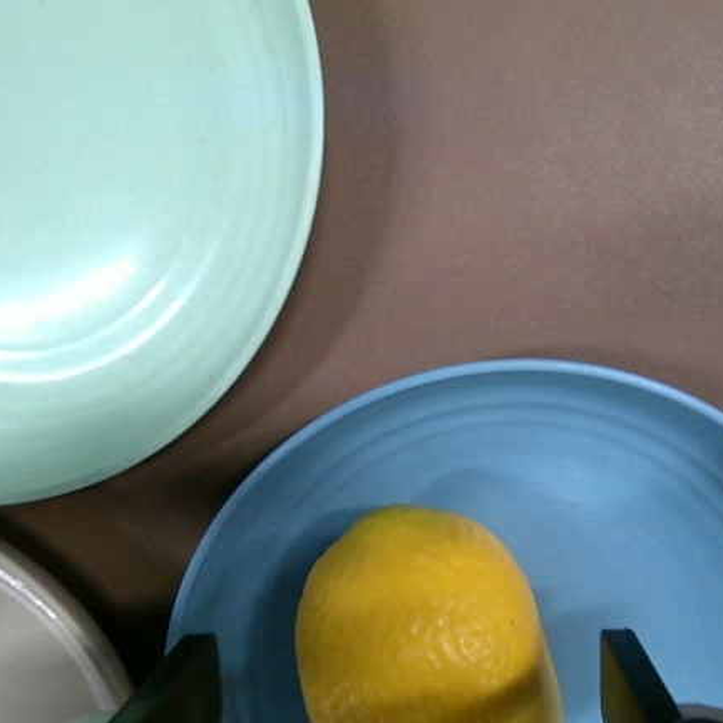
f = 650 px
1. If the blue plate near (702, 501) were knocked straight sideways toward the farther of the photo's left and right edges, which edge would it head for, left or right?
Left.
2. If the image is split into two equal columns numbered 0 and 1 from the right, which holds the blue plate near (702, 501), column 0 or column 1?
Column 0.
